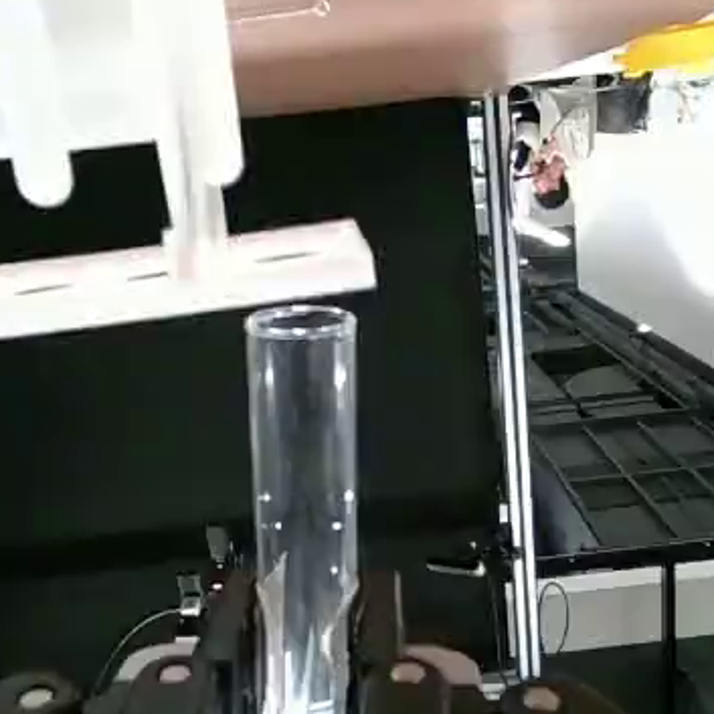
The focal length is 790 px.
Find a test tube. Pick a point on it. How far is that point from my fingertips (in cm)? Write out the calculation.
Where the fingertips would meet: pixel (316, 609), depth: about 15.6 cm
Test tube: pixel (298, 344), depth: about 12.7 cm
Ahead = object depth - fingertip depth = 12.7 - 15.6 = -2.9 cm
Right of the fingertips: about -0.1 cm
Down from the fingertips: about -5.2 cm
Distance = sqrt(ahead^2 + right^2 + down^2) = sqrt((-2.9)^2 + (-0.1)^2 + (-5.2)^2) = 6.0 cm
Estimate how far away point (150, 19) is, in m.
0.120
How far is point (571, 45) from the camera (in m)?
0.709
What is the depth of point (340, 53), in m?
0.576
